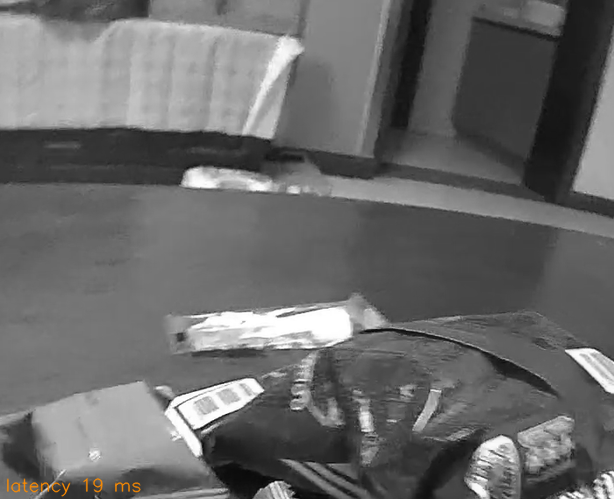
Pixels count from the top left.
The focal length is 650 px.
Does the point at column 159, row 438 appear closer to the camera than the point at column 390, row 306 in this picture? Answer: yes
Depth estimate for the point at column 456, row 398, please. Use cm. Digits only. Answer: 15.8
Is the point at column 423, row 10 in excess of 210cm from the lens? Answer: yes
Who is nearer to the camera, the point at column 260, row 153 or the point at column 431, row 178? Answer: point at column 260, row 153
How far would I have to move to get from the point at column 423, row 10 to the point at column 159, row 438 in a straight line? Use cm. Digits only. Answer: 377.6
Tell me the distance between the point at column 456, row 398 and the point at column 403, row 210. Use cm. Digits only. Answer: 38.3
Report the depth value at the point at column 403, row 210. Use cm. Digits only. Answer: 53.3
